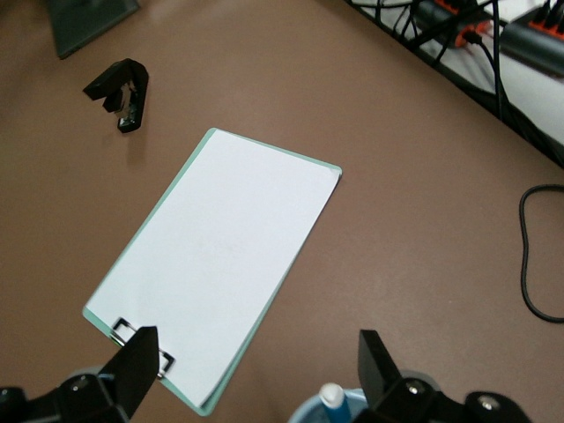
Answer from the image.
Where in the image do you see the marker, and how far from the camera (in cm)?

(x=333, y=398), 20.9 cm

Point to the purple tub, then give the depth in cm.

I can't spot any purple tub.

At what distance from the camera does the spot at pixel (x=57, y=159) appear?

approximately 59.3 cm

